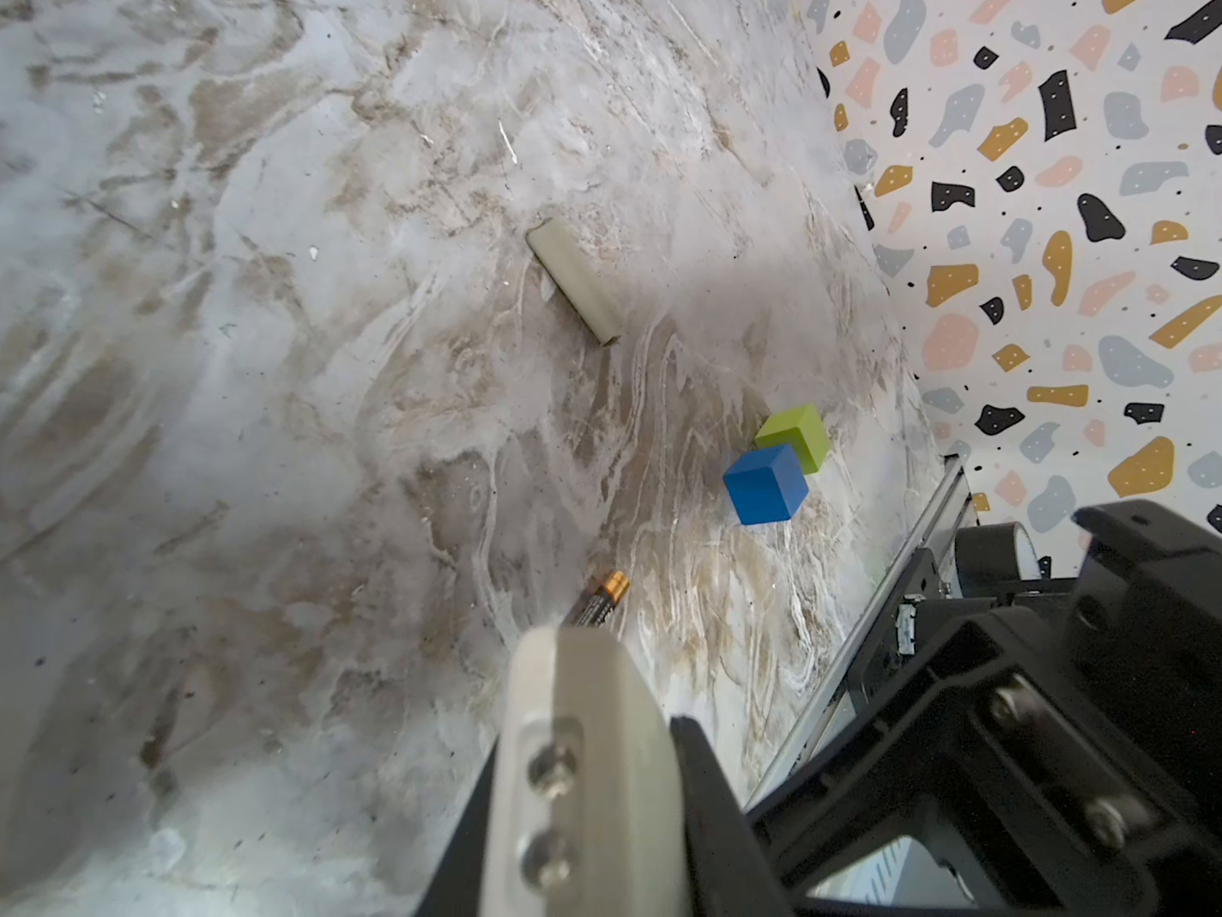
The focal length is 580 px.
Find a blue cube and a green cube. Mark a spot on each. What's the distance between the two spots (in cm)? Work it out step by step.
Blue cube: pixel (766, 482), depth: about 30.5 cm
Green cube: pixel (795, 428), depth: about 33.4 cm
Gap across the image: about 3.6 cm
Depth gap = 33.4 - 30.5 = 2.9 cm
Total distance = sqrt(gap across the image^2 + depth gap^2) = sqrt(3.6^2 + 2.9^2) = 4.6 cm
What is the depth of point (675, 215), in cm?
34.4
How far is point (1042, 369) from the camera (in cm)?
60.7
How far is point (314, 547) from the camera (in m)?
0.17
